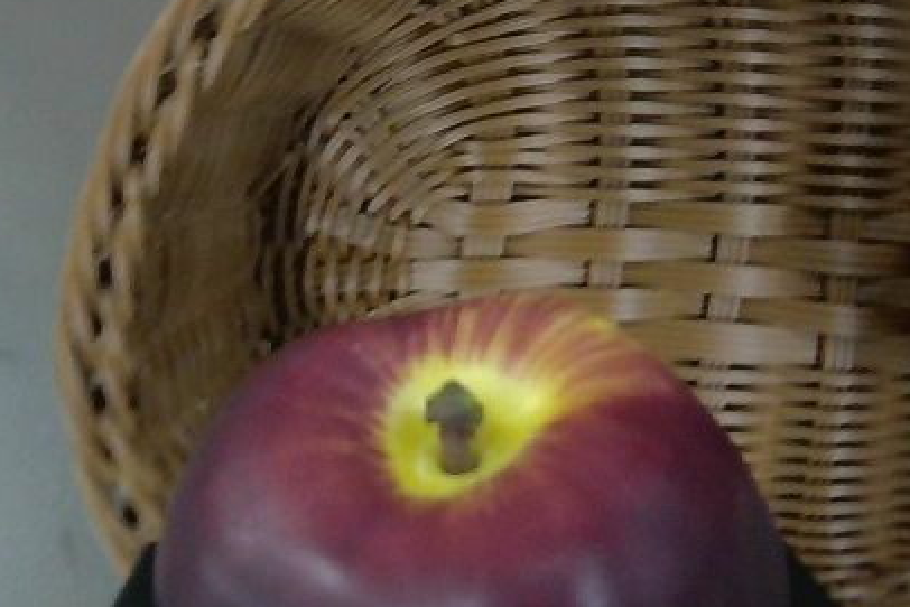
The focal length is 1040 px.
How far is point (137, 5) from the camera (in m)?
0.273
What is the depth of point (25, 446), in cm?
28.8
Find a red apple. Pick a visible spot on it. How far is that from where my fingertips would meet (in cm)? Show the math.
Where the fingertips would meet: at (455, 574), depth ≈ 16.0 cm
Red apple: at (460, 518), depth ≈ 13.3 cm
Ahead = object depth - fingertip depth = 13.3 - 16.0 = -2.7 cm
Right of the fingertips ≈ -0.1 cm
Down from the fingertips ≈ -1.7 cm
Distance = sqrt(ahead^2 + right^2 + down^2) = sqrt((-2.7)^2 + (-0.1)^2 + (-1.7)^2) = 3.2 cm
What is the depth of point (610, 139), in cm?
27.5
